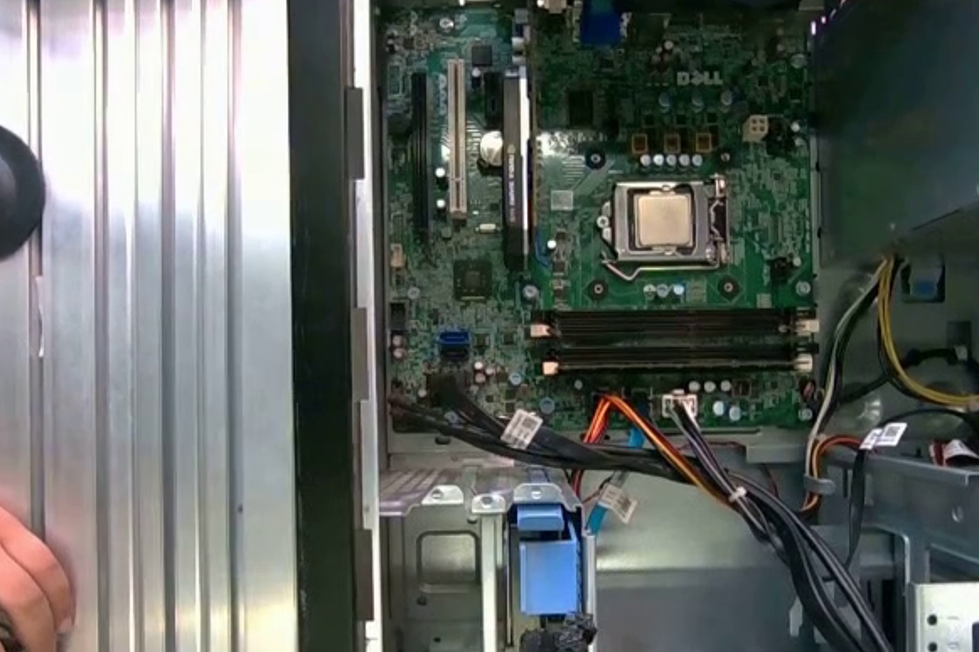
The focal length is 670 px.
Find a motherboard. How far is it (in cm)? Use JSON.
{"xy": [599, 233], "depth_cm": 38.3}
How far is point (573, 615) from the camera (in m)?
0.246
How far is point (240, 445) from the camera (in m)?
0.399
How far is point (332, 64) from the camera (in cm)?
22.4
